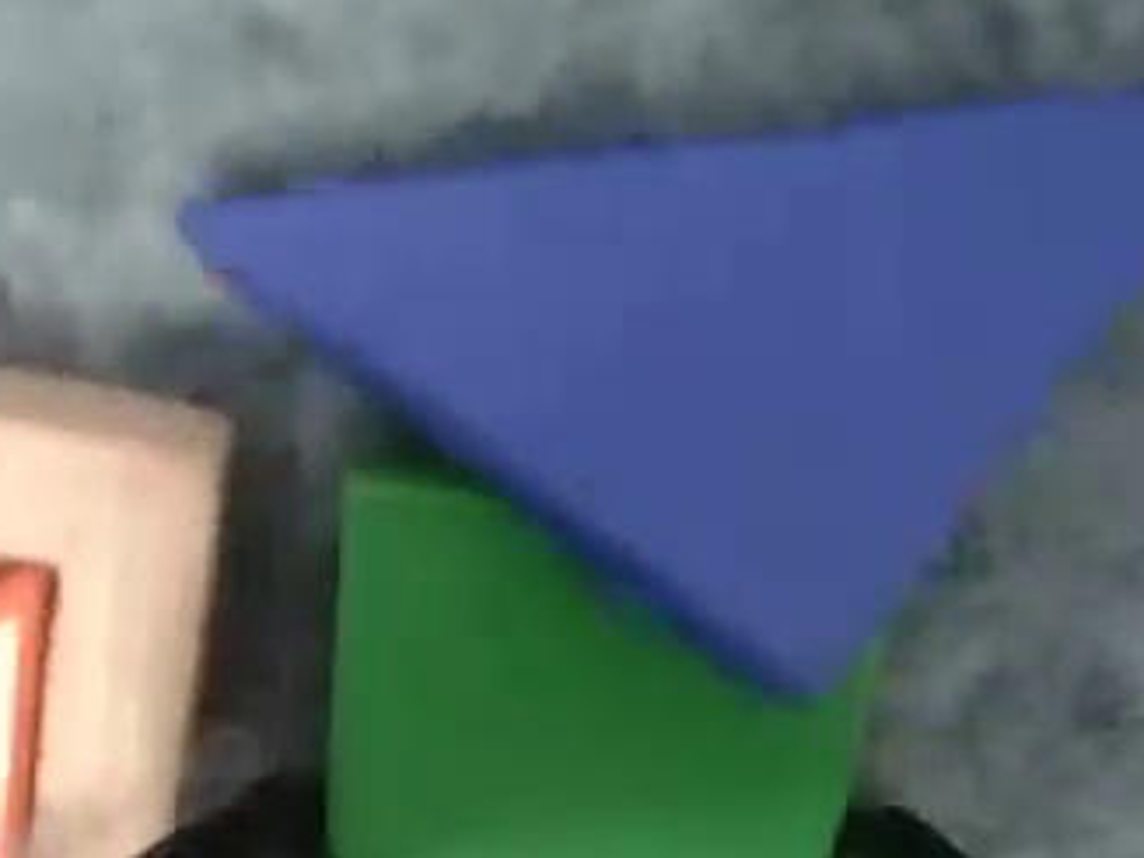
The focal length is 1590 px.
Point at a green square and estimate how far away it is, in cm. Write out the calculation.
Location: (565, 758)
Endpoints: (333, 705), (857, 732)
Apparent size = sqrt((857 - 333)^2 + (732 - 705)^2) = 525 px
Actual size: about 3.5 cm
Depth = focal length * actual size / apparent size = 1590 * 3.5 / 525 = 10.6 cm
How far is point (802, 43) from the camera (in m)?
0.10
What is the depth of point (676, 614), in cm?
10.1
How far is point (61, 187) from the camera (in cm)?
10.4
